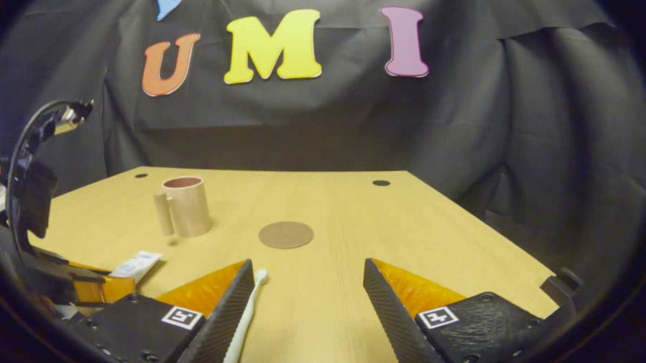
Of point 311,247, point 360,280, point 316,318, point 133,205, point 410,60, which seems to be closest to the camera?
point 316,318

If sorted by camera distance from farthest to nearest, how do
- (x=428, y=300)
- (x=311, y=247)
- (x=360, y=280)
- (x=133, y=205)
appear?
1. (x=133, y=205)
2. (x=311, y=247)
3. (x=360, y=280)
4. (x=428, y=300)

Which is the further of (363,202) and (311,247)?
(363,202)

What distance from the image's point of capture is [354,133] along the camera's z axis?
72.0 cm

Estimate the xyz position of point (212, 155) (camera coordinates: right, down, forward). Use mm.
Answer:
(-396, -101, 750)

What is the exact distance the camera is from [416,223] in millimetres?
384

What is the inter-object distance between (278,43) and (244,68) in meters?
0.15

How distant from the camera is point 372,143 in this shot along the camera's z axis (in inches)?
28.70

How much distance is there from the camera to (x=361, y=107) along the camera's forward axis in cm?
68.6

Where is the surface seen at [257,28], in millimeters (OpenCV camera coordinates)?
(-230, -616, 616)

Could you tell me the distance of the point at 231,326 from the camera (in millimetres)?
86

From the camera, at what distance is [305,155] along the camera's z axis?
2.470ft

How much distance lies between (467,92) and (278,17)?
74.8 centimetres

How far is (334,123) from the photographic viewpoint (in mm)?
711

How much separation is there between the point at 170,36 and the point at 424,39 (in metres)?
1.04

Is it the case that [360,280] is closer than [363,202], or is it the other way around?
[360,280]

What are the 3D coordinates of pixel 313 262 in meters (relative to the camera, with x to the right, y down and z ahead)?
(-0.012, 0.123, 0.288)

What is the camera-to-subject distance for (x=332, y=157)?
29.62 inches

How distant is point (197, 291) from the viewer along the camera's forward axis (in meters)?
0.10

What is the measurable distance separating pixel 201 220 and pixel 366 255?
0.26 m

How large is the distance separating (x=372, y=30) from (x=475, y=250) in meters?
0.77

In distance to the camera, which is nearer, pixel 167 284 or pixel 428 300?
pixel 428 300

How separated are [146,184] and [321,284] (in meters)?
0.64
